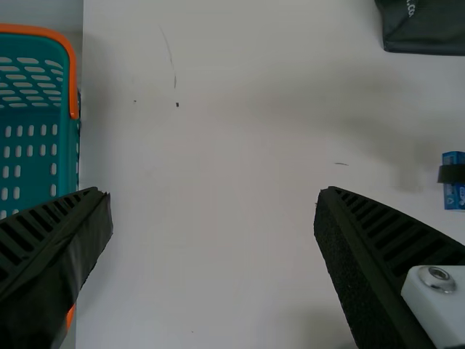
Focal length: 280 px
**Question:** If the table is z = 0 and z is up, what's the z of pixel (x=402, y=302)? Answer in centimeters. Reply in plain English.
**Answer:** Its height is 31.7 cm.

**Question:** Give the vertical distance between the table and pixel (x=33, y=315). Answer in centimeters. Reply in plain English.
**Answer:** Its height is 30.2 cm.

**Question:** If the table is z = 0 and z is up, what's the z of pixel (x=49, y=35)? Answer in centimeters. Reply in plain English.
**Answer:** Its height is 4.8 cm.

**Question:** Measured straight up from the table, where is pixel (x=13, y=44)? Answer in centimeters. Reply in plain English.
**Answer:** It's 2.7 cm up.

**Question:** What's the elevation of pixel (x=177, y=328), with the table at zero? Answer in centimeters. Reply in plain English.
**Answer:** Its height is 0.0 cm.

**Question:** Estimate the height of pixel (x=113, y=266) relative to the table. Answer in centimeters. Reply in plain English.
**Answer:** It's 0.0 cm up.

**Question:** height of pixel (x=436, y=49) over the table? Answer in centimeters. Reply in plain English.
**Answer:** It's 1.6 cm up.

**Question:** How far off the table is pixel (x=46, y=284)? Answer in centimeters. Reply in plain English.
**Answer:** Its height is 30.1 cm.

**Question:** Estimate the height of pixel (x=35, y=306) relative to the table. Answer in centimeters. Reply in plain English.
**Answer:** It's 30.3 cm up.

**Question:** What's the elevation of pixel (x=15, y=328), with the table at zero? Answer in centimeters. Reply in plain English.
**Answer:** Its height is 30.4 cm.

